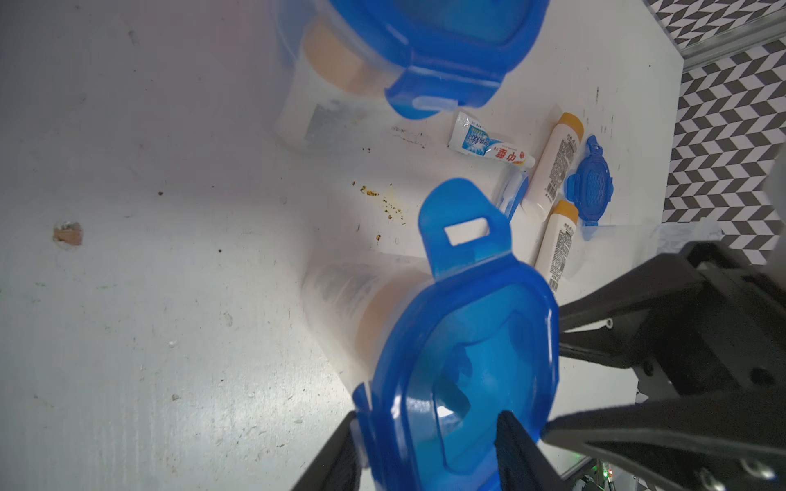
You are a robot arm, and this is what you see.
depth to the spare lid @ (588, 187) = 37 cm
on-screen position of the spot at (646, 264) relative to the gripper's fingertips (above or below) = above
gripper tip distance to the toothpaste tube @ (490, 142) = 24 cm
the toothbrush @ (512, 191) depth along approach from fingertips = 23 cm
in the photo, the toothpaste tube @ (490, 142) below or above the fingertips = above
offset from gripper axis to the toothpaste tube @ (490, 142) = 7 cm to the right and 7 cm up
